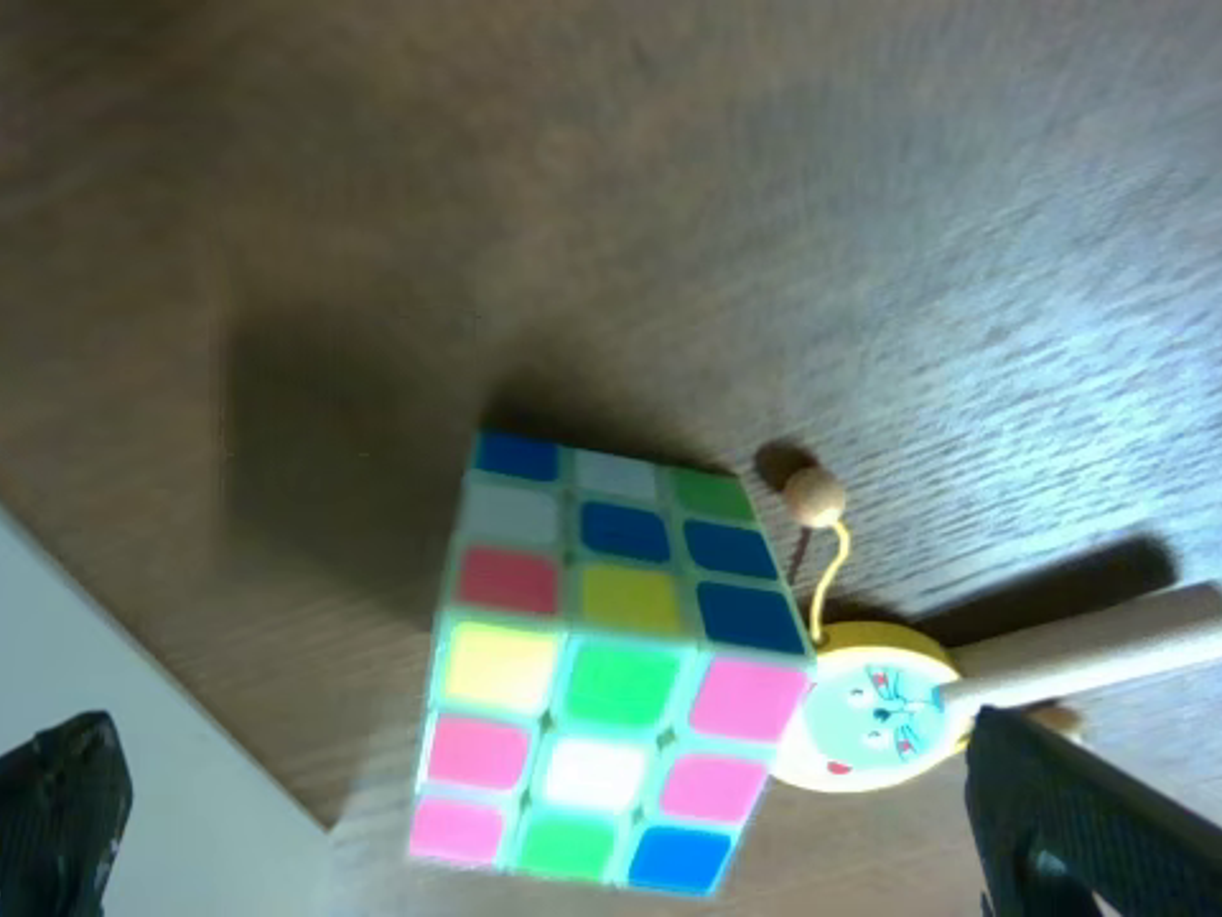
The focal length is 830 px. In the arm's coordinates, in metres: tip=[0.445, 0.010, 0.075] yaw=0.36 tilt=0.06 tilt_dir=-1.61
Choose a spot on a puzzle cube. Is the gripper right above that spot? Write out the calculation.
Puzzle cube: pixel (619, 663)
Spot straight below the gripper: (529, 591)
Gap right in the picture ≈ 0.013 m
Gap up in the picture ≈ -0.008 m
Picture right, in the arm's axes = (cos(yaw), sin(yaw)) = (cos(0.36), sin(0.36)) = (0.936, 0.352)
Picture up, in the arm's axes = (-sin(yaw), cos(yaw)) = (-0.352, 0.936)
Move = gap right × picture right + gap up × picture up = 0.013 × (0.936, 0.352) + (-0.008) × (-0.352, 0.936) = (0.015, -0.003) m
New position = tip + move = (0.445, 0.010) + (0.015, -0.003) = (0.460, 0.007) m
Distance to move = √(0.015² + (-0.003)²) = 0.015 m
Lined up (within 0.02 m)? 0.015 < 0.02, so yes
